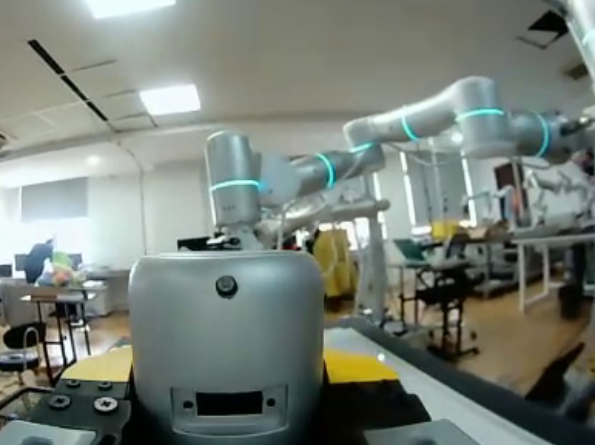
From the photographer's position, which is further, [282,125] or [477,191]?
[477,191]

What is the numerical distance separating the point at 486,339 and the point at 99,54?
3.96 metres

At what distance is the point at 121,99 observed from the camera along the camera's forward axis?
2859 millimetres

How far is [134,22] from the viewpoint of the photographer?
1.80 m

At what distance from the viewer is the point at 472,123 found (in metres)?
0.63

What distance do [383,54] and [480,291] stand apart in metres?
3.10

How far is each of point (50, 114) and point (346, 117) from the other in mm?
3714

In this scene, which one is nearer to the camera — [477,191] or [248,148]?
[248,148]

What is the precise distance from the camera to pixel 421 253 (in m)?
2.41

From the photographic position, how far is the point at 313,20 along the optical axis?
222.7 cm

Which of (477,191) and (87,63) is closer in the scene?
(87,63)

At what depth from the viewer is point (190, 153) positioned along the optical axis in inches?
183.50

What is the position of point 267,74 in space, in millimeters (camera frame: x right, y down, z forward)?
(-256, -1467, 3003)

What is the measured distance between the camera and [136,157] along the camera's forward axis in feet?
14.31

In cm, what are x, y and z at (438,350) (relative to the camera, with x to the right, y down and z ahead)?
(111.3, 96.2, 220.5)

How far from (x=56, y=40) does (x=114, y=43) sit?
0.48 m

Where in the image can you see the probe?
(228,416)

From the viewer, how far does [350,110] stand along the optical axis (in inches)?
165.32
